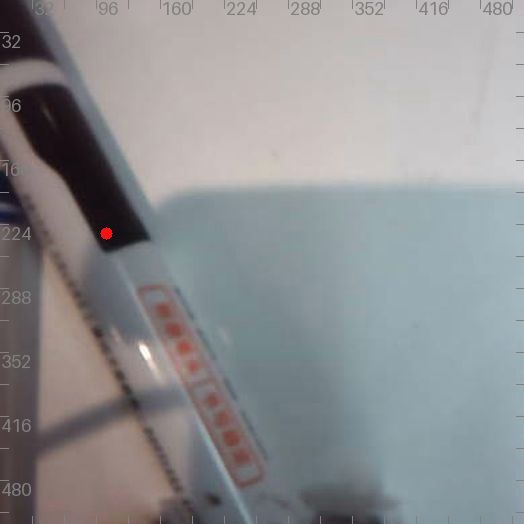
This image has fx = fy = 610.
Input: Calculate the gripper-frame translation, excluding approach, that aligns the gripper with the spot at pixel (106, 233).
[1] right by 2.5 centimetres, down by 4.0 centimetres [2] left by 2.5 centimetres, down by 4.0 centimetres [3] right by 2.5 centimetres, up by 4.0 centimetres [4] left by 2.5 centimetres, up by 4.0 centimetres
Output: 4
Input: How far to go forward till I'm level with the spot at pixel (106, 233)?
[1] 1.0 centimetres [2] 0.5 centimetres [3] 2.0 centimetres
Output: 3
